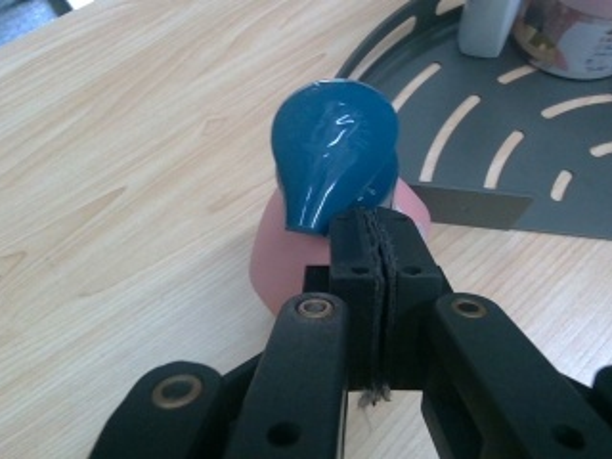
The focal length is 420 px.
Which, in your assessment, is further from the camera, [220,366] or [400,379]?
[220,366]

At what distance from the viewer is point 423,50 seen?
309 millimetres

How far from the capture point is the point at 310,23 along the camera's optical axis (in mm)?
337

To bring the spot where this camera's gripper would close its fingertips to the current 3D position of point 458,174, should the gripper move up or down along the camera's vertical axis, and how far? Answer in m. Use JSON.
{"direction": "up", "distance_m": 0.043}

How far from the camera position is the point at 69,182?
29.2 centimetres

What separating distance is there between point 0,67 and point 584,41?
1.430ft

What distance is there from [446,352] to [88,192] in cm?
28.1

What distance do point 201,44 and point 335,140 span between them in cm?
27.5

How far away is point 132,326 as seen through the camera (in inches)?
9.57

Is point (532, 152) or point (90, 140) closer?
point (532, 152)

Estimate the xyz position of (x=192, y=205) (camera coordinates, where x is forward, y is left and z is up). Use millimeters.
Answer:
(274, 73, 16)

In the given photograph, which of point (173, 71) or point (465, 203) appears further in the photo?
point (173, 71)

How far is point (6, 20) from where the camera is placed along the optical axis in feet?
4.432

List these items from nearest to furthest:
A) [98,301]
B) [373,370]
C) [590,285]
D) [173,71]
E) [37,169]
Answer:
[373,370]
[590,285]
[98,301]
[37,169]
[173,71]

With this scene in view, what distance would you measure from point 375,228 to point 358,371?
36mm

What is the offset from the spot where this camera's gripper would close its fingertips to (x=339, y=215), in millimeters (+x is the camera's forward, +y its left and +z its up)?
(1, 7, 12)

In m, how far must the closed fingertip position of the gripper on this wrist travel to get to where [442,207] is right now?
0.137

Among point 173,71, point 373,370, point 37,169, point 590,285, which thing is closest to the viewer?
point 373,370

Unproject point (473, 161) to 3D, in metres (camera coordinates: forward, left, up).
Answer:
(0.265, -0.109, 0.044)

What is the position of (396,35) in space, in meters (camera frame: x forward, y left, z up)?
(0.308, -0.069, 0.146)

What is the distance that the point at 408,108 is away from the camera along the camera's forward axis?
28.8 centimetres

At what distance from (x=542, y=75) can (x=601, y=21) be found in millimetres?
51

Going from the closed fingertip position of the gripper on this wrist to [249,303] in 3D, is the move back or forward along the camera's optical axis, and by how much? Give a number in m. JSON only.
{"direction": "forward", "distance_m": 0.129}

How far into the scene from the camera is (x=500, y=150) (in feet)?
0.876

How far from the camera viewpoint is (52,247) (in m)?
0.271

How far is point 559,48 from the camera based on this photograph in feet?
0.881
